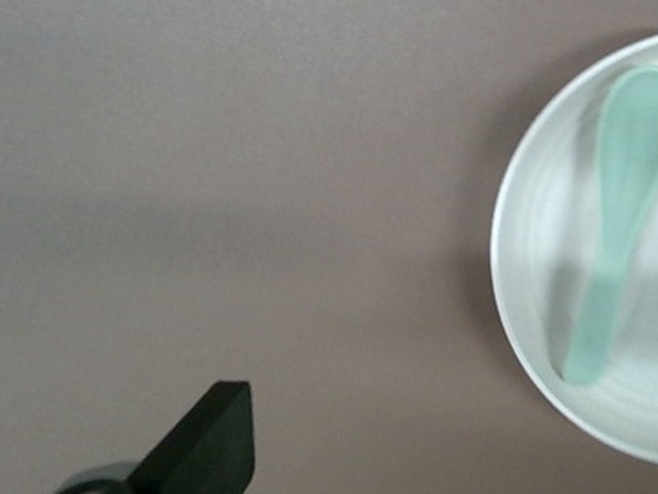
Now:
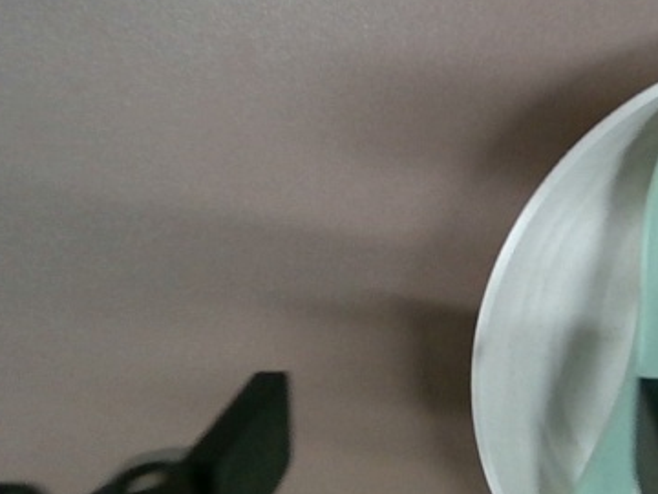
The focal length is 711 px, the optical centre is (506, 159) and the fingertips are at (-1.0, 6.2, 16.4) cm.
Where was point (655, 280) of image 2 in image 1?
[611, 202]
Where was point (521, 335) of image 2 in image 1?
[526, 250]
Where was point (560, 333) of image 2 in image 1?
[553, 245]
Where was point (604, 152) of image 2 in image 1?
[562, 119]
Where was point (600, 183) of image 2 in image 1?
[567, 139]
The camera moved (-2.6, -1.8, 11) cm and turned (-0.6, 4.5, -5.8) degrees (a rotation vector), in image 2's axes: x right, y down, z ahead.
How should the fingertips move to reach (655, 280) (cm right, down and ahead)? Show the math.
In image 1: (611, 202)
Lens distortion: small
Without the rotation = (611, 202) rotated by (0.6, -4.5, 5.8) degrees = (550, 202)
Shift in x = 550 - 655 = -105 px
Pixels from centre = 550 - 506 = 44 px
Depth = (focal length * move right - pixels from centre * move ahead) / shift = (711 * (-2.6) - 44 * 11) / (-105) = (-1848.6 - 484) / (-105) = -2332.6 / (-105) = 22.2 cm
Right of the camera = (x - centre x) * depth / focal length = (655 - 506) * 22.2 / 711 = 4.7 cm
Down from the camera = (y - centre y) * depth / focal length = (280 - 159) * 22.2 / 711 = 3.8 cm
Offset = (right, down, depth) - fingertips = (4.7, 3.8, 22.2) - (-1.0, 6.2, 16.4) = (5.7, -2.4, 5.8) cm
Is that point where the fingertips would close? no
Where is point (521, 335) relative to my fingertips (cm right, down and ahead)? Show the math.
In image 1: (526, 250)
Lens distortion: small
Without the rotation = (526, 250) rotated by (0.6, -4.5, 5.8) degrees = (461, 241)
Shift in y = 241 - 335 = -94 px
Pixels from centre = 241 - 159 = 82 px
Depth = (focal length * move down - pixels from centre * move ahead) / shift = (711 * (-1.8) - 82 * 11) / (-94) = (-1279.8 - 902) / (-94) = -2181.8 / (-94) = 23.2 cm
Right of the camera = (x - centre x) * depth / focal length = (521 - 506) * 23.2 / 711 = 0.5 cm
Down from the camera = (y - centre y) * depth / focal length = (335 - 159) * 23.2 / 711 = 5.7 cm
Offset = (right, down, depth) - fingertips = (0.5, 5.7, 23.2) - (-1.0, 6.2, 16.4) = (1.5, -0.5, 6.8) cm
Is that point where the fingertips would close? no
